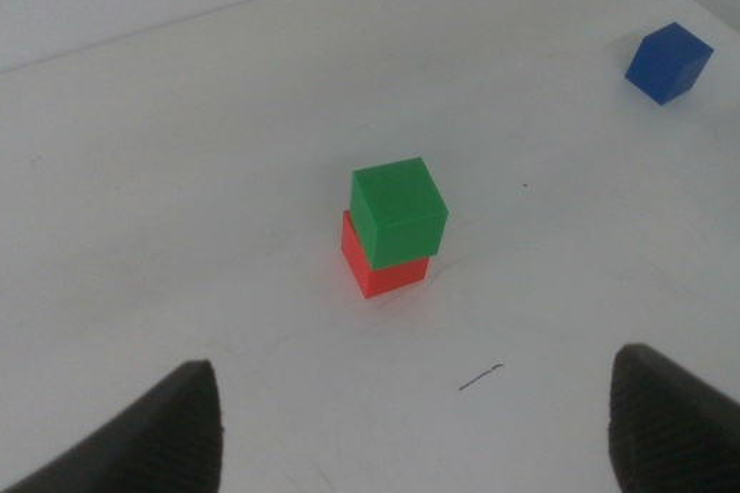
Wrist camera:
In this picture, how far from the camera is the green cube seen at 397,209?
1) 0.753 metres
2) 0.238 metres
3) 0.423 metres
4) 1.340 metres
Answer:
3
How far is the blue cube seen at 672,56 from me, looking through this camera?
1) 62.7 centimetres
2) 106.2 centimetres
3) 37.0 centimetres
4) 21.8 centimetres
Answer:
1
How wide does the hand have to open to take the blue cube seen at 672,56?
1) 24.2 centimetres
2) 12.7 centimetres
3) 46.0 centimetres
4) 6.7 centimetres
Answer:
4
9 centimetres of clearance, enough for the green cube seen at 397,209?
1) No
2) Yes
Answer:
2
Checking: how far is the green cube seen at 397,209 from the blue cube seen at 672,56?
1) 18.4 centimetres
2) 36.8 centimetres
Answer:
2
